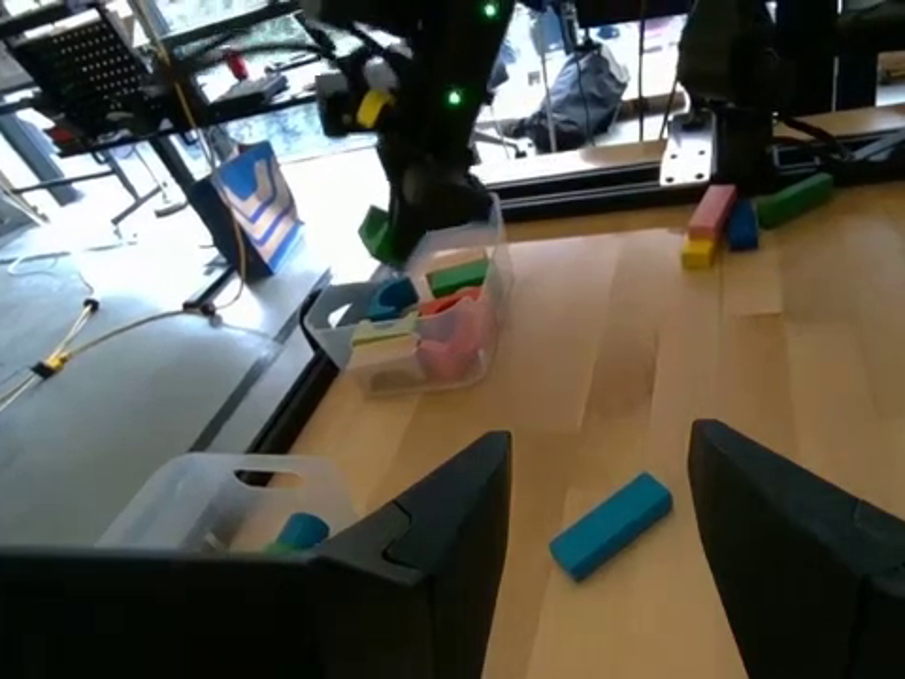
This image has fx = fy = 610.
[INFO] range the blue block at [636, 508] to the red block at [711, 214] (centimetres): 30.9
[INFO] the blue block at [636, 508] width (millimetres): 26
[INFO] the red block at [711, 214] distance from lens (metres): 0.553
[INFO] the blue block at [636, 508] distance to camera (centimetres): 35.7
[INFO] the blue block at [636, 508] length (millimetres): 77
